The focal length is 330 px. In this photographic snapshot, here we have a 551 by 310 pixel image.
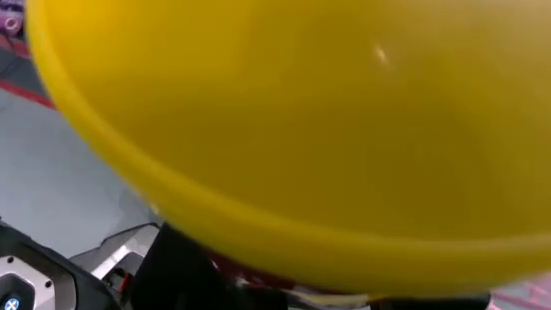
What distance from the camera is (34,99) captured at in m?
1.20

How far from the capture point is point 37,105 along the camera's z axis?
47.45 inches

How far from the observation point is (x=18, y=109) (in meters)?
1.21

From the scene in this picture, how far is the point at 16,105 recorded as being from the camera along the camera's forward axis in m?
1.21
